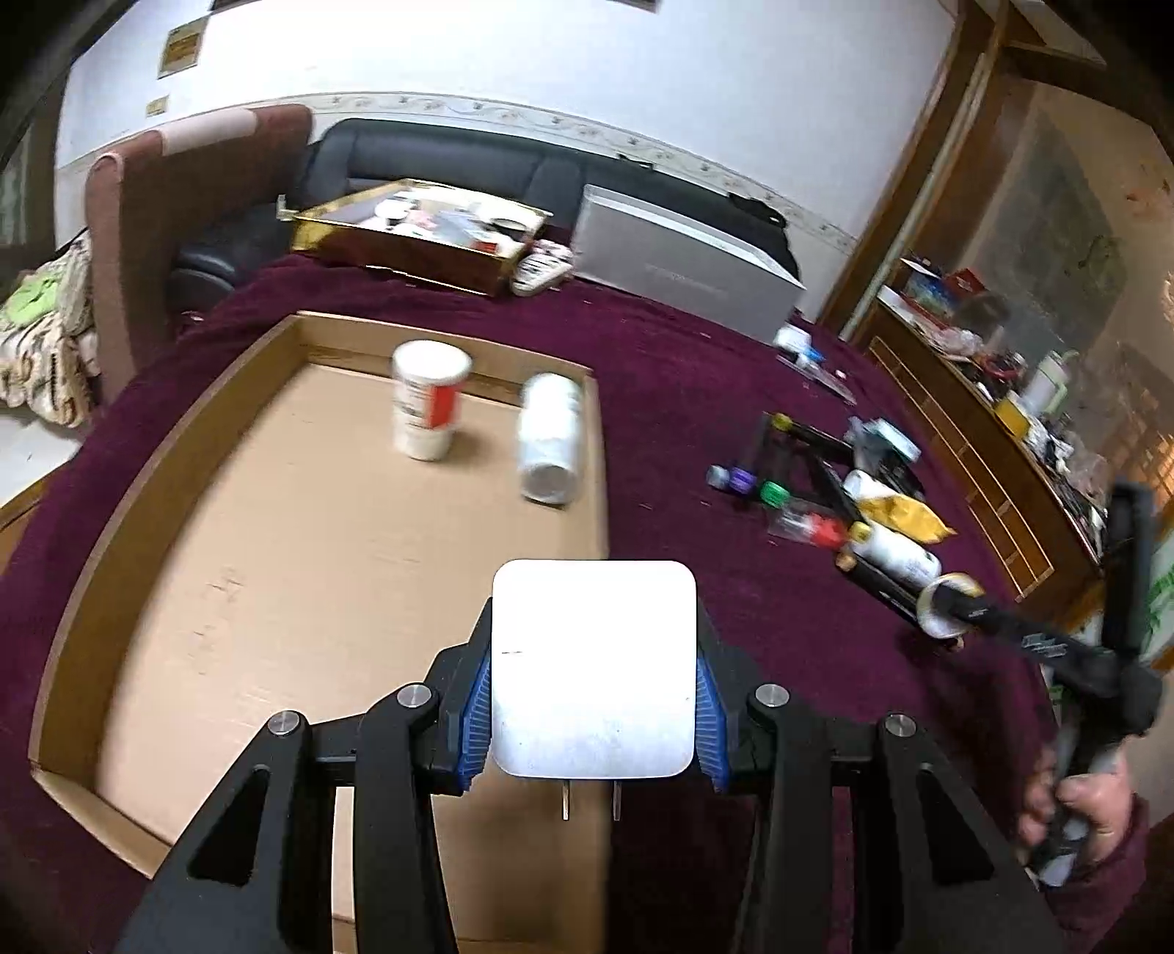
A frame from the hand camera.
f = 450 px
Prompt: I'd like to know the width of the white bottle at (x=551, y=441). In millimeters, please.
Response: Roughly 34 millimeters.

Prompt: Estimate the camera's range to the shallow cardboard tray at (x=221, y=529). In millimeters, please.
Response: Close to 157 millimeters.

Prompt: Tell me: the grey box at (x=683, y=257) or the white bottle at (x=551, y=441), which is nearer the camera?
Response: Going with the white bottle.

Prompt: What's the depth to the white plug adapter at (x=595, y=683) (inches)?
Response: Depth: 3 inches.

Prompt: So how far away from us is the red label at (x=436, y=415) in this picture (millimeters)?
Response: 209 millimeters or so.

